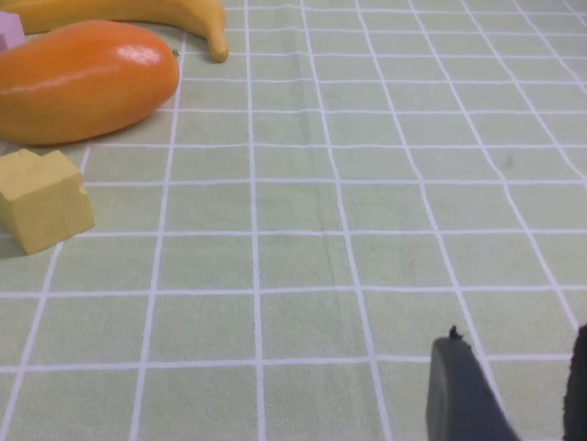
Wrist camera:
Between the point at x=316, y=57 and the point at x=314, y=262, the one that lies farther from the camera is the point at x=316, y=57.
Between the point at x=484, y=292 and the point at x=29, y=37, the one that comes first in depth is the point at x=484, y=292.
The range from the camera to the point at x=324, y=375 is twenty-five centimetres.
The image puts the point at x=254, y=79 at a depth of forty-two centimetres.
